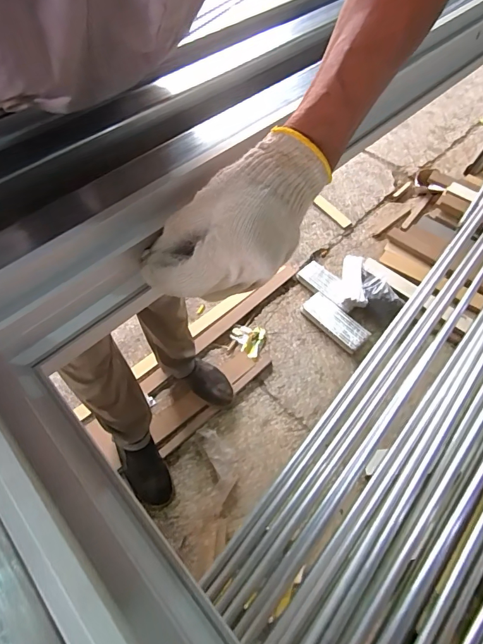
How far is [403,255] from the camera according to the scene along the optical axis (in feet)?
4.906

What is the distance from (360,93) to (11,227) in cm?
29.8

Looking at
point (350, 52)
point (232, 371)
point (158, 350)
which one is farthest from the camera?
point (232, 371)

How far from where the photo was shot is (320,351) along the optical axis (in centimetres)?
133.9

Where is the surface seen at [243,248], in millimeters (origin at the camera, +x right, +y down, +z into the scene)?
(1, -48, 253)

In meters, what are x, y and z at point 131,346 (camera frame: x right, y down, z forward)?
(-0.364, 0.075, 1.340)

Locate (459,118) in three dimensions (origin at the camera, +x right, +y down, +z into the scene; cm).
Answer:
(117.2, -109.6, 208.3)

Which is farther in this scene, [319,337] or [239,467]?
[319,337]

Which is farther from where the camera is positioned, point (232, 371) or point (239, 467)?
point (232, 371)

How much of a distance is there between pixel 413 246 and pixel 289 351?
0.662 meters

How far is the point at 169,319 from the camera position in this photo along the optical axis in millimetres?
976

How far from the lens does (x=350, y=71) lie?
263 millimetres

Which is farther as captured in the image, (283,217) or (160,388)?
(160,388)

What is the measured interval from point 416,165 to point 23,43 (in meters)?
2.012

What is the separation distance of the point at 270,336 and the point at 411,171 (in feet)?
3.716

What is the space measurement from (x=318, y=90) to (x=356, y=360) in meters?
1.131

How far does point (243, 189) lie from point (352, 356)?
1.141 meters

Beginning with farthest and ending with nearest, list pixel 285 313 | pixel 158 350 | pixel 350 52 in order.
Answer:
1. pixel 285 313
2. pixel 158 350
3. pixel 350 52

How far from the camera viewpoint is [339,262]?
1.562 meters

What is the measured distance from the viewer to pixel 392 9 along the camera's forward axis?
25.7 cm

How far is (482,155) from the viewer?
1.825 m

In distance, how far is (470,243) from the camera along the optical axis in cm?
134.7

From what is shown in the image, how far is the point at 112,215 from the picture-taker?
0.289 metres
